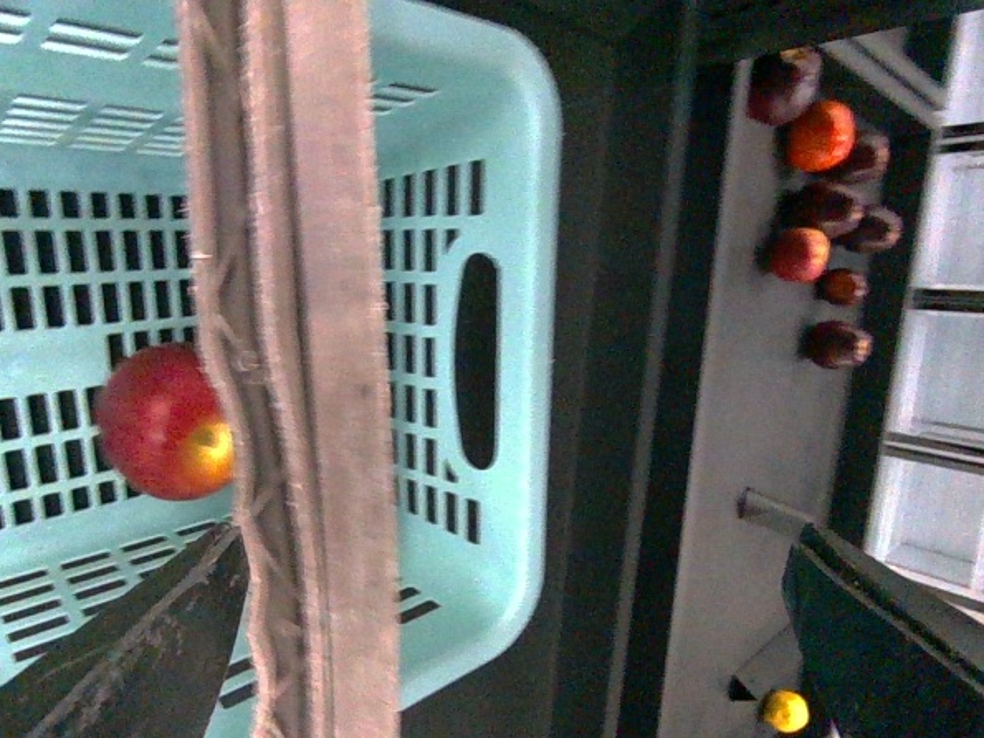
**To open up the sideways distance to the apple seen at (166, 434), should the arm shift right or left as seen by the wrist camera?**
right

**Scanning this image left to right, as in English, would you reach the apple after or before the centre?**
before

